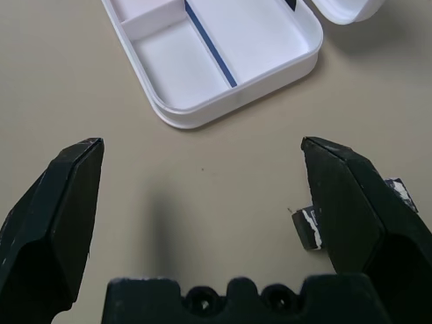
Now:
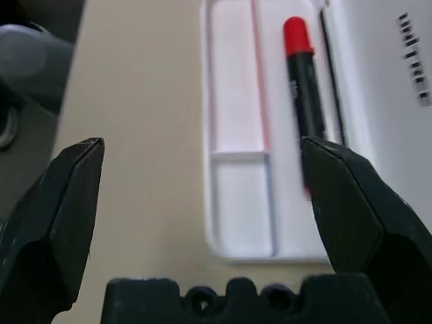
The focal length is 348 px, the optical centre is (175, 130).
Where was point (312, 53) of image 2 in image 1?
out of view
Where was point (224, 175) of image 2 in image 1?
[145, 40]
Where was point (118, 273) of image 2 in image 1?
hidden
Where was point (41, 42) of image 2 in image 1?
out of view
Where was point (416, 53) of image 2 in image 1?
out of view
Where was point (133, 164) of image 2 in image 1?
[40, 80]
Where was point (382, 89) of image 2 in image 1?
out of view
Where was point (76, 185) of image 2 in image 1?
on the gripper
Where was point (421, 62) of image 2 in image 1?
out of view
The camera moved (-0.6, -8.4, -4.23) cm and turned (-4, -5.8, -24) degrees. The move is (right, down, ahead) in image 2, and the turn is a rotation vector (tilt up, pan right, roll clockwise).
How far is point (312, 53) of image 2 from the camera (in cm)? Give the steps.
Same point in image 1: out of view, so can't triangulate
Depth by eye ≈ 22.9 cm
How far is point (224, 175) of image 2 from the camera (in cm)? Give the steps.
Same point in image 1: (145, 40)
Lens distortion: small
With the camera's turn undone = (145, 40) rotated by (4, 5.8, 24) degrees = (224, 17)
Disparity in y = 17 − 175 = -158 px
Pixels from centre = 17 − 130 = -113 px
Depth = (focal length × move down − pixels from centre × move ahead) ÷ disparity = (348 × (-8.4) − (-113) × (-4.23)) ÷ (-158) = (-2923.2 − 477.99) ÷ (-158) = -3401.19 ÷ (-158) = 21.5 cm
